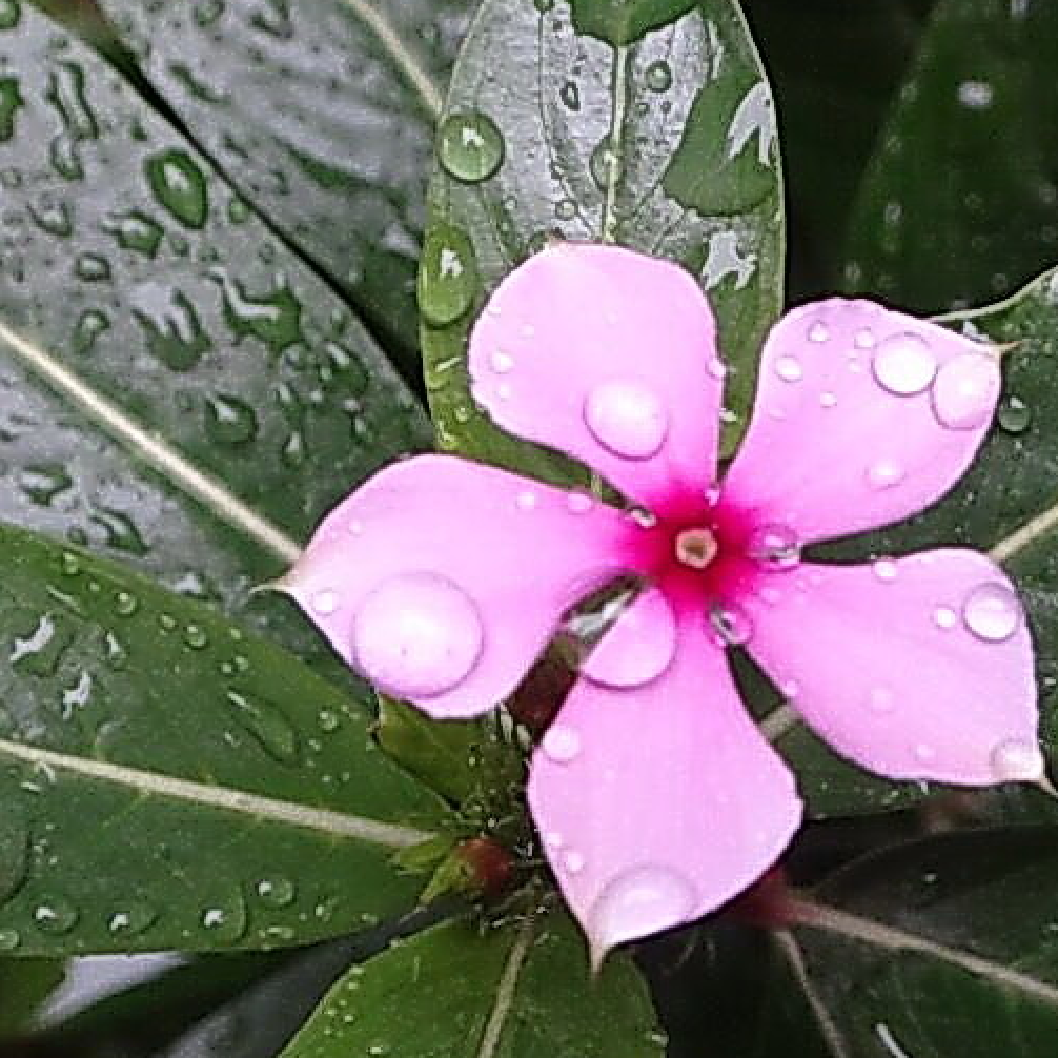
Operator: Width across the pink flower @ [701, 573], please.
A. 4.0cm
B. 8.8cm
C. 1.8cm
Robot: A. 4.0cm
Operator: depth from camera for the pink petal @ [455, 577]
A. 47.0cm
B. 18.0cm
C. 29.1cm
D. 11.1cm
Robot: B. 18.0cm
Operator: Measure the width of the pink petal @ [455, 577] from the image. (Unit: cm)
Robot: 1.4cm
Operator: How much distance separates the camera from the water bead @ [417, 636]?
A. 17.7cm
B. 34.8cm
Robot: A. 17.7cm
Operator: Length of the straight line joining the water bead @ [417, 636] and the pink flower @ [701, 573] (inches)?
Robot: 0.8in
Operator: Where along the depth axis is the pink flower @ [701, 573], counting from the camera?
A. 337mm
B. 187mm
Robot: B. 187mm
